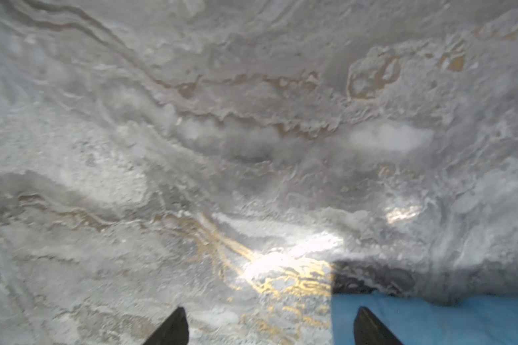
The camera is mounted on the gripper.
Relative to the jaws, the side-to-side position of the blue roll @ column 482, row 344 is 85 mm right.
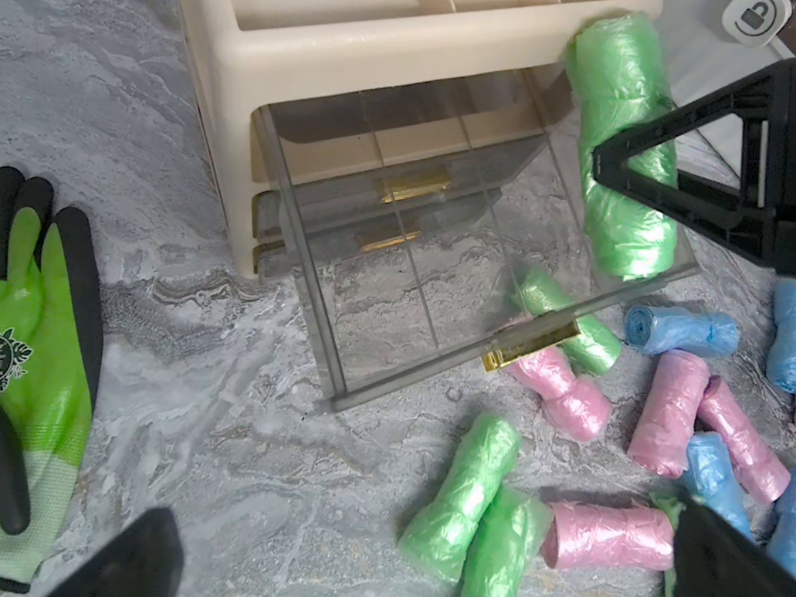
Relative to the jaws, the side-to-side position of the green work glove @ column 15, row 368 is 262 mm left.
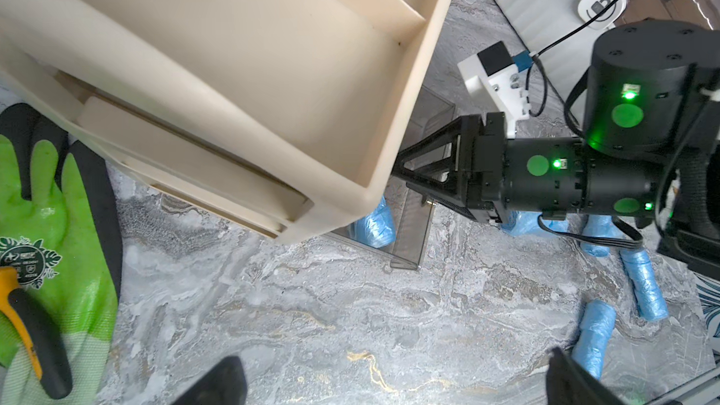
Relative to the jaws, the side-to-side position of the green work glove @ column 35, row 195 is 289 mm left.
